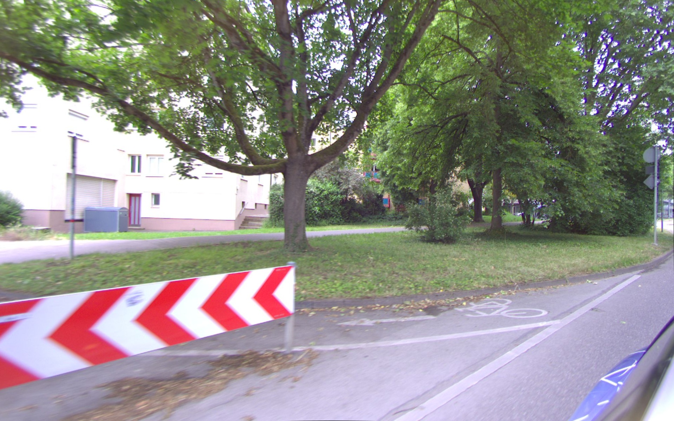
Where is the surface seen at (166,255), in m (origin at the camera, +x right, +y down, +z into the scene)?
(-4.03, 1.15, 8.46)

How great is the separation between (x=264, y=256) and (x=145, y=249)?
4023 mm

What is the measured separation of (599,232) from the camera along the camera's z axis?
1673 cm

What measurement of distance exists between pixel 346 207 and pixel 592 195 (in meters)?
16.5

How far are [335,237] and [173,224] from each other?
14397mm

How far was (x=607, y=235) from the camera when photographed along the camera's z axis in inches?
622

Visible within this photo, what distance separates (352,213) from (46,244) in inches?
739

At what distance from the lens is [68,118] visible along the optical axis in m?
18.5

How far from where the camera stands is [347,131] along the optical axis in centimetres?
909

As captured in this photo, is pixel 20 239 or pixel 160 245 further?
pixel 20 239

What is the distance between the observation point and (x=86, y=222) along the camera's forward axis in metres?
19.5

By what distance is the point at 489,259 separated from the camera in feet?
27.2

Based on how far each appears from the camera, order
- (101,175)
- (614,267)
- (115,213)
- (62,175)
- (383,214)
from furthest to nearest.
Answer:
(383,214), (101,175), (115,213), (62,175), (614,267)

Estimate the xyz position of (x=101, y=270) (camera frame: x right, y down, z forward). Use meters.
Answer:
(-4.55, 1.21, 6.86)

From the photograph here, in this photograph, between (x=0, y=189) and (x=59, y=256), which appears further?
(x=0, y=189)

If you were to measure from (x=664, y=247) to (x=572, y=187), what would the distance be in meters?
4.00

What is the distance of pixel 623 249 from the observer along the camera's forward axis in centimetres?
1108

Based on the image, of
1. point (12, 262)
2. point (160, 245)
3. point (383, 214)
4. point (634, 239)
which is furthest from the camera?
point (383, 214)

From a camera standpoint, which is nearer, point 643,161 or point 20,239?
point 20,239

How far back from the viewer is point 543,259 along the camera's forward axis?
8.55m

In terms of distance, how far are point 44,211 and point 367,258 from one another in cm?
1763

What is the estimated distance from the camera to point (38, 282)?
234 inches

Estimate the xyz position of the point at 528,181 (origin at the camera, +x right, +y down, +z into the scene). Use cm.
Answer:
(630, -76, 1118)
